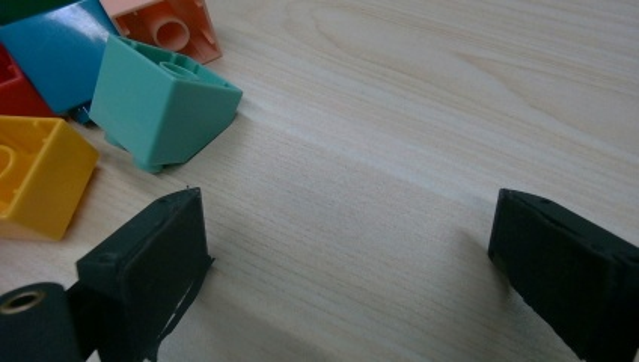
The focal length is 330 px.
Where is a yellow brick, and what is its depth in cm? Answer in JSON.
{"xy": [36, 177], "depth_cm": 8.8}
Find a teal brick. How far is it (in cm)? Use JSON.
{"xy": [162, 101], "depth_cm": 9.5}
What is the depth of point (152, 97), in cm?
9.6
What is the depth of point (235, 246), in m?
0.102
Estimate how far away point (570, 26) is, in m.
0.151
